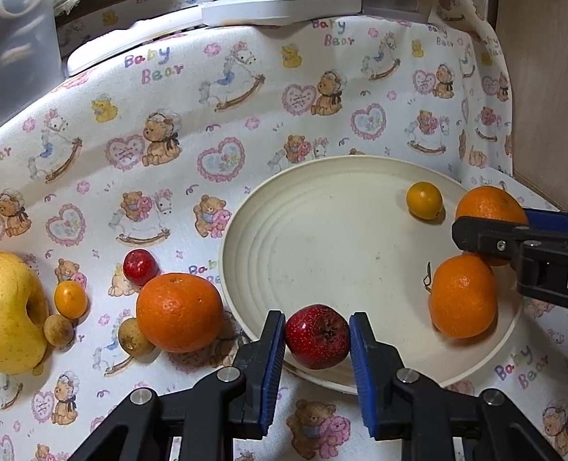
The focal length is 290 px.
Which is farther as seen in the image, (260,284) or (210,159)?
(210,159)

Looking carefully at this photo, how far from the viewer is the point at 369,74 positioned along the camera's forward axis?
0.22 meters

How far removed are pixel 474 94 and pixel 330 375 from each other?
338mm

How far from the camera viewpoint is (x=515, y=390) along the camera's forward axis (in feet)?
0.35

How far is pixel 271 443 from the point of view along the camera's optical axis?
115mm

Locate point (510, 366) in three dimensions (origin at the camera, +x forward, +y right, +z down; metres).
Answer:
(0.119, 0.132, 0.080)

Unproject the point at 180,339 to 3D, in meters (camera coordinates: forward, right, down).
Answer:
(0.133, -0.053, 0.054)

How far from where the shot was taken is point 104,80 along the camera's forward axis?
0.458ft

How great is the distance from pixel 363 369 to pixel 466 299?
0.247 ft

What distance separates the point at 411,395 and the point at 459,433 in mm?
19

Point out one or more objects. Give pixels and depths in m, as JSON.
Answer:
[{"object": "cream plate", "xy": [316, 232], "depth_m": 0.209}, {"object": "small dark-red fruit", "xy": [318, 337], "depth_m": 0.101}]

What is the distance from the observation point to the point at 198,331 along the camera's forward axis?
136 millimetres

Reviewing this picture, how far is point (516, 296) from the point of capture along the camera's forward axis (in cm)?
12.7

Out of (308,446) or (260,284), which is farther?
(260,284)

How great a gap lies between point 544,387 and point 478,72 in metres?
0.34

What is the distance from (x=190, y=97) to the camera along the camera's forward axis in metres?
0.17

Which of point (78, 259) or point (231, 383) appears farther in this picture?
point (78, 259)

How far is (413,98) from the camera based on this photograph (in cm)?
23.5
